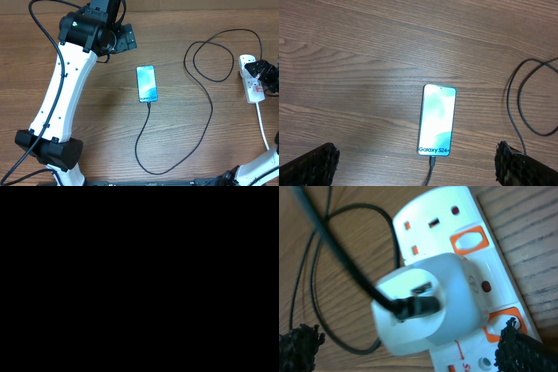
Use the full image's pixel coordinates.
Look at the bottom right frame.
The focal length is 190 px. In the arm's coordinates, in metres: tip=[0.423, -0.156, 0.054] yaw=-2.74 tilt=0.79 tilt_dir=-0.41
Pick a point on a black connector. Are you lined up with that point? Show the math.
Black connector: pixel (417, 305)
Where the gripper would land if it went straight down: (414, 334)
Error right in the picture ≈ 0.014 m
Error up in the picture ≈ 0.017 m
Picture right, in the arm's axes = (cos(yaw), sin(yaw)) = (cos(-2.74), sin(-2.74)) = (-0.920, -0.391)
Picture up, in the arm's axes = (-sin(yaw), cos(yaw)) = (0.391, -0.920)
Move = error right × picture right + error up × picture up = 0.014 × (-0.920, -0.391) + 0.017 × (0.391, -0.920) = (-0.006, -0.021) m
New position = tip + move = (0.423, -0.156) + (-0.006, -0.021) = (0.417, -0.177) m
Length of the move = √((-0.006)² + (-0.021)²) = 0.022 m
Lined up (within 0.02 m)? 0.022 ≥ 0.02, so no
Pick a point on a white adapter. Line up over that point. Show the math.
White adapter: pixel (461, 299)
Where the gripper would land if it went straight down: (414, 334)
Error right in the picture ≈ 0.025 m
Error up in the picture ≈ 0.019 m
Picture right, in the arm's axes = (cos(yaw), sin(yaw)) = (cos(-2.74), sin(-2.74)) = (-0.920, -0.391)
Picture up, in the arm's axes = (-sin(yaw), cos(yaw)) = (0.391, -0.920)
Move = error right × picture right + error up × picture up = 0.025 × (-0.920, -0.391) + 0.019 × (0.391, -0.920) = (-0.016, -0.027) m
New position = tip + move = (0.423, -0.156) + (-0.016, -0.027) = (0.407, -0.183) m
Length of the move = √((-0.016)² + (-0.027)²) = 0.031 m
Lined up already (within 0.02 m)? 0.031 ≥ 0.02, so no
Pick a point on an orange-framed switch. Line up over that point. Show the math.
Orange-framed switch: pixel (470, 241)
Where the gripper would land if it went straight down: (414, 334)
Error right in the picture ≈ 0.020 m
Error up in the picture ≈ 0.055 m
Picture right, in the arm's axes = (cos(yaw), sin(yaw)) = (cos(-2.74), sin(-2.74)) = (-0.920, -0.391)
Picture up, in the arm's axes = (-sin(yaw), cos(yaw)) = (0.391, -0.920)
Move = error right × picture right + error up × picture up = 0.020 × (-0.920, -0.391) + 0.055 × (0.391, -0.920) = (0.003, -0.058) m
New position = tip + move = (0.423, -0.156) + (0.003, -0.058) = (0.426, -0.214) m
Length of the move = √(0.003² + (-0.058)²) = 0.058 m
Lined up already (within 0.02 m)? 0.058 ≥ 0.02, so no
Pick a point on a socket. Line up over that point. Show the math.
Socket: pixel (458, 215)
Where the gripper would land if it went straight down: (414, 334)
Error right in the picture ≈ 0.012 m
Error up in the picture ≈ 0.073 m
Picture right, in the arm's axes = (cos(yaw), sin(yaw)) = (cos(-2.74), sin(-2.74)) = (-0.920, -0.391)
Picture up, in the arm's axes = (-sin(yaw), cos(yaw)) = (0.391, -0.920)
Move = error right × picture right + error up × picture up = 0.012 × (-0.920, -0.391) + 0.073 × (0.391, -0.920) = (0.018, -0.072) m
New position = tip + move = (0.423, -0.156) + (0.018, -0.072) = (0.441, -0.228) m
Length of the move = √(0.018² + (-0.072)²) = 0.074 m
Lined up already (within 0.02 m)? 0.074 ≥ 0.02, so no
